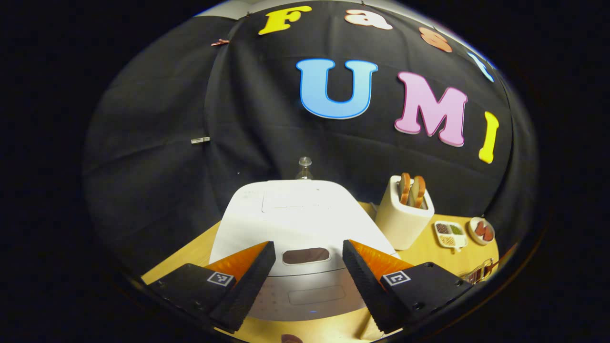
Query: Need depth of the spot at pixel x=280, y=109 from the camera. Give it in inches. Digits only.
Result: 22.6
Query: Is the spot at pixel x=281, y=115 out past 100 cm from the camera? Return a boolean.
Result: false
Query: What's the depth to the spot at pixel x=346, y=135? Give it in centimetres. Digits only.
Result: 54.3
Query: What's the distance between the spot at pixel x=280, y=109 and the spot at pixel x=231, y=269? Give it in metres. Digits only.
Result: 0.629
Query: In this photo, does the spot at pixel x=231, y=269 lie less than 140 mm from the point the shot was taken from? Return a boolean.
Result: true
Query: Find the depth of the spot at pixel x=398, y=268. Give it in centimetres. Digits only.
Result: 7.5
